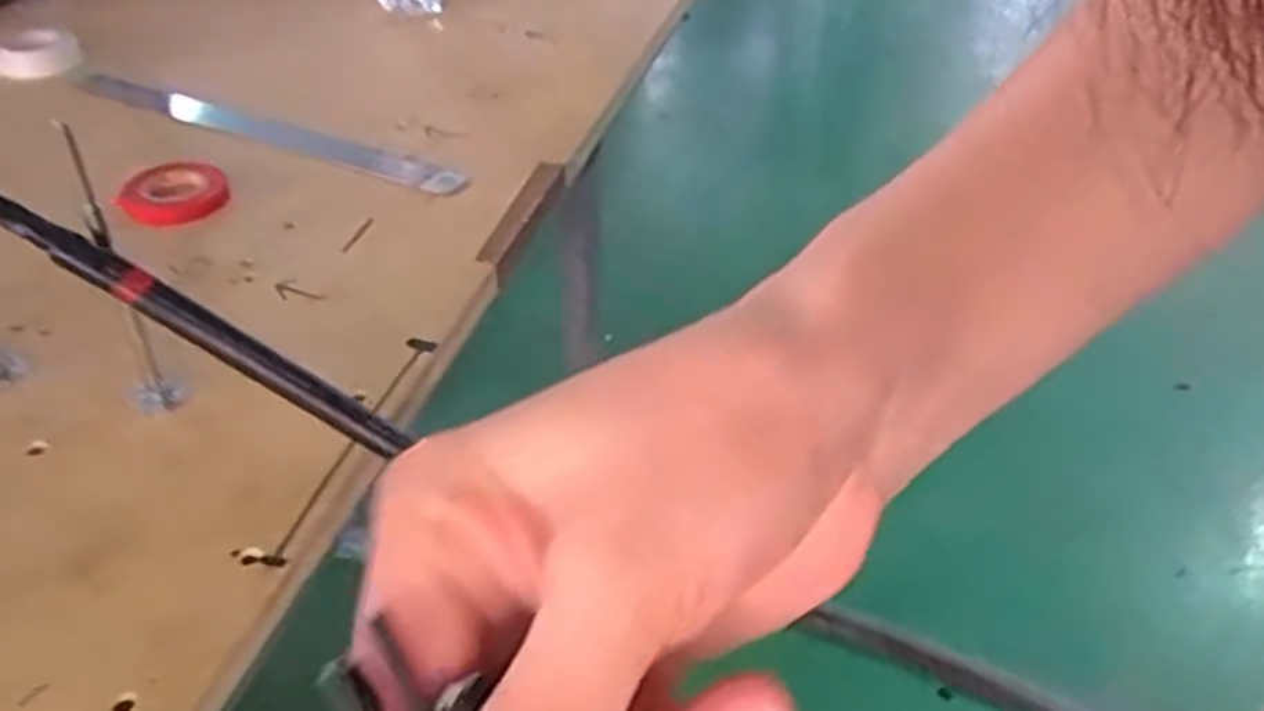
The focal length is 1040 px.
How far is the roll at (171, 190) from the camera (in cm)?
62.2
